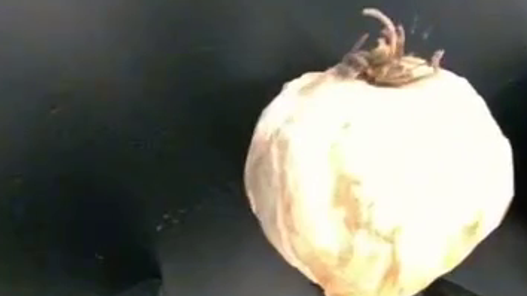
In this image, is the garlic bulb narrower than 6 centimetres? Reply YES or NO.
YES
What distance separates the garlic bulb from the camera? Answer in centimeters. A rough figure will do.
From where the picture was taken, the garlic bulb is about 7 centimetres away.
